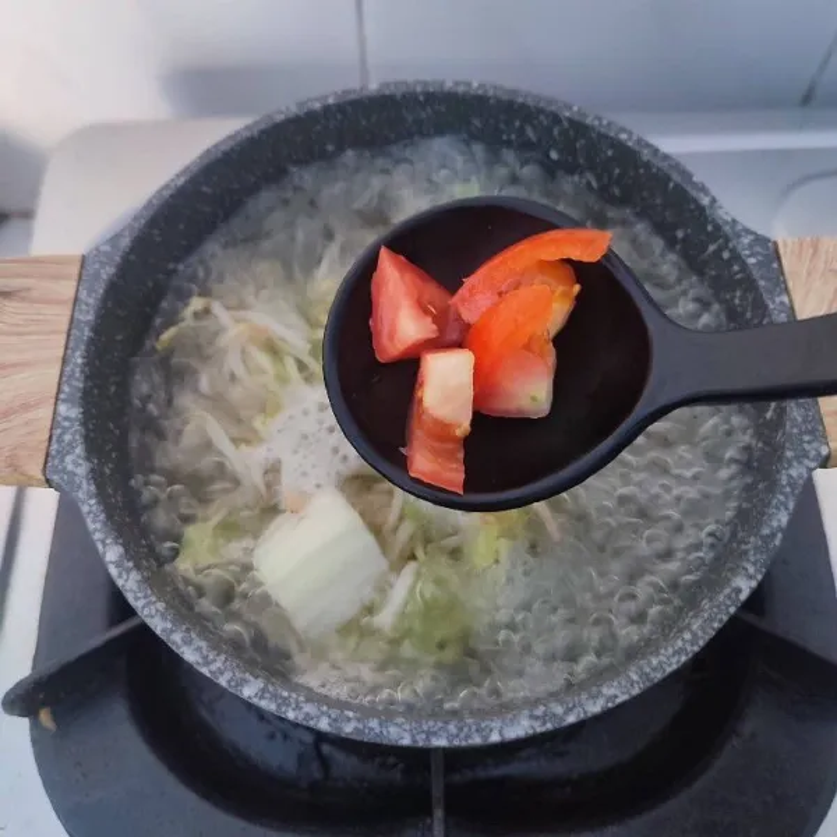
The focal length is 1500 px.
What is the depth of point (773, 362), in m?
0.331
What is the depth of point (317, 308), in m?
0.429
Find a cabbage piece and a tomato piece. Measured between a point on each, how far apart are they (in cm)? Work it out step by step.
Cabbage piece: at (320, 564), depth ≈ 38.3 cm
Tomato piece: at (523, 264), depth ≈ 36.4 cm
Difference in the image plane ≈ 9.0 cm
Depth difference = 38.3 - 36.4 = 1.9 cm
Straight-line distance = √(difference in the image plane² + depth difference²) = √(9.0² + 1.9²) = 9.2 cm
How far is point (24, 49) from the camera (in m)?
0.455
